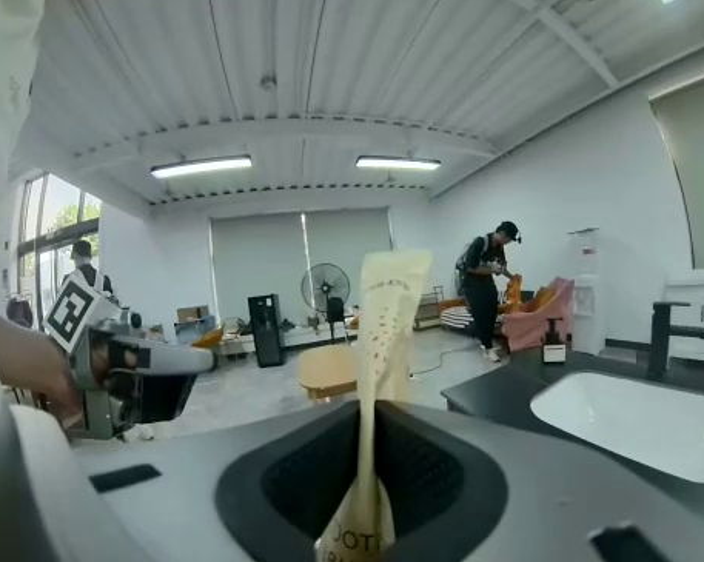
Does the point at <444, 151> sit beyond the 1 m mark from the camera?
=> Yes
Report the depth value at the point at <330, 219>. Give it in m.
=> 4.54 m
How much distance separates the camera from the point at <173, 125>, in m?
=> 1.84 m
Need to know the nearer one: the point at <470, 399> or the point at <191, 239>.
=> The point at <470, 399>
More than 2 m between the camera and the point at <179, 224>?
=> Yes
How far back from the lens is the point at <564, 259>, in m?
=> 2.26 m
